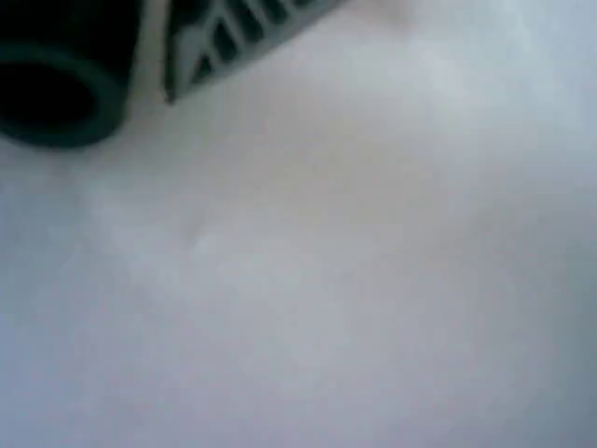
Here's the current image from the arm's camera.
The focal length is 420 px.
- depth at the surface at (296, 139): 0.130 meters.
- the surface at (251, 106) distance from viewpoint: 0.126 meters.
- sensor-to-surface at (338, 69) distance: 0.119 meters.
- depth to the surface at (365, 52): 0.117 meters.
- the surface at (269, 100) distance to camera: 0.124 meters.
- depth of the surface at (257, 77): 0.122 meters.
